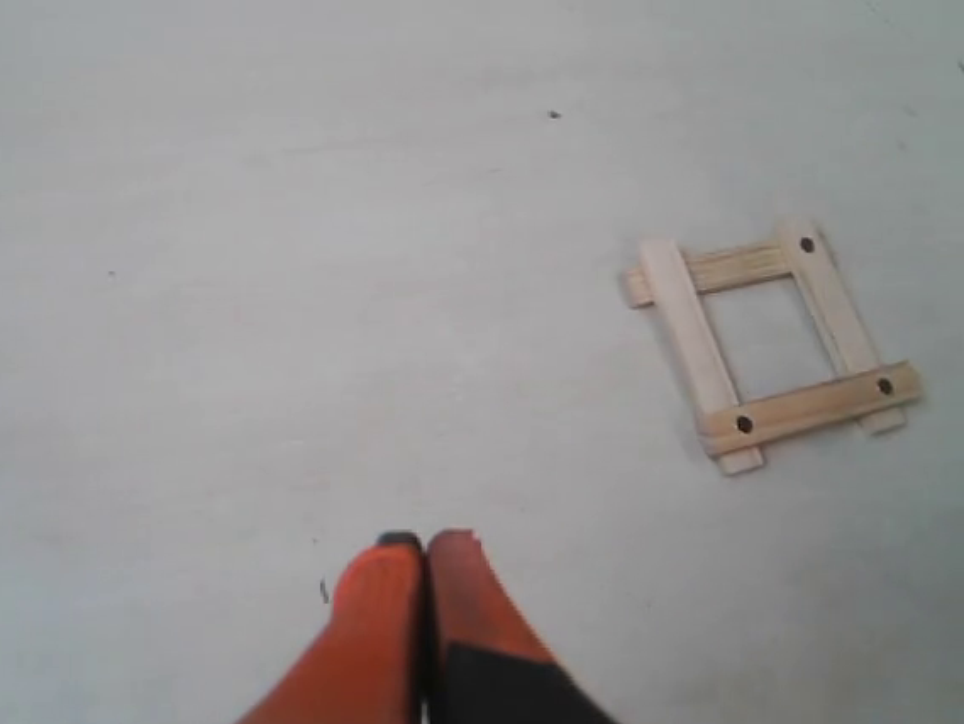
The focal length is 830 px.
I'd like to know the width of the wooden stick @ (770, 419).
I'd put it at 18 mm.
